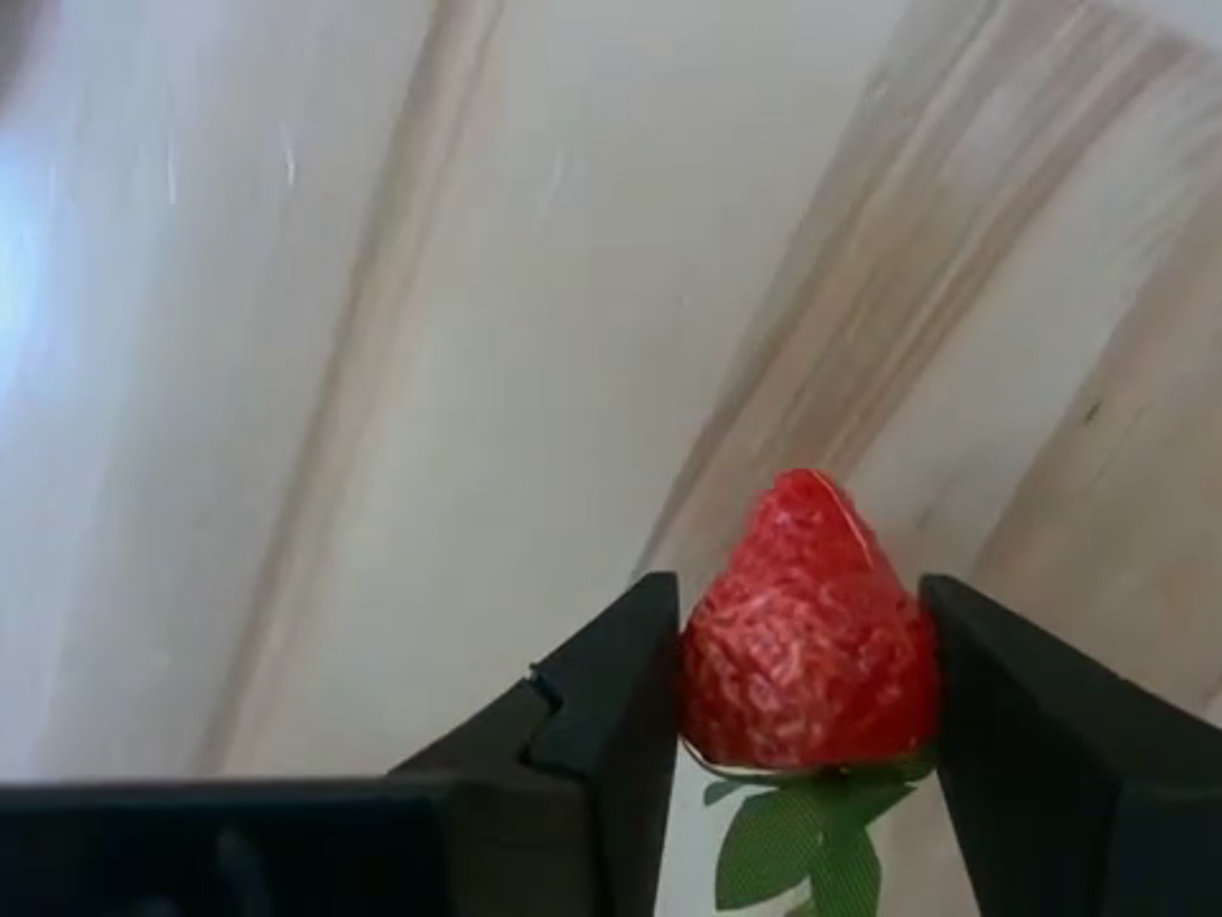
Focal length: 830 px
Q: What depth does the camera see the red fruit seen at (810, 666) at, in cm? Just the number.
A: 8.8
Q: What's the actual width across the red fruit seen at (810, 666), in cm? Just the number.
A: 2.7
